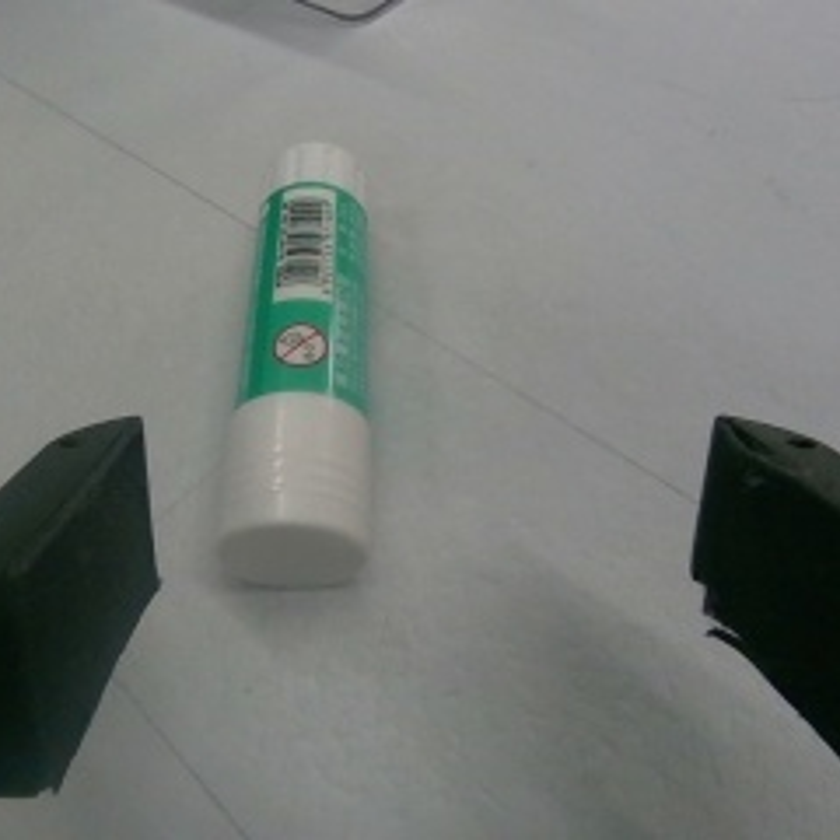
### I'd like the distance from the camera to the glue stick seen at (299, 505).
About 4.7 inches from the camera.

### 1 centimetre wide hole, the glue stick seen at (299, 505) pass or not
No.

